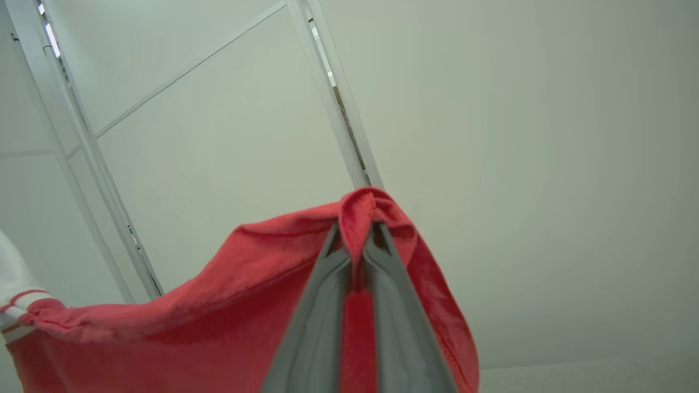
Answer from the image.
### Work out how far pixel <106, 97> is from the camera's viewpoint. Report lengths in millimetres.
Approximately 1025 millimetres

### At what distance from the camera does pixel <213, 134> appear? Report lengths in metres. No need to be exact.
Approximately 0.90 metres

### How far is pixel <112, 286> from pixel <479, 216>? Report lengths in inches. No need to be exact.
Approximately 52 inches

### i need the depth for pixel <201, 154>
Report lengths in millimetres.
Approximately 932 millimetres

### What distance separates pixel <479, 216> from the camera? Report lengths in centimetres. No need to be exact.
Approximately 67 centimetres

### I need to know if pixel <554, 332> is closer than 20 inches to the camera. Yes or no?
No

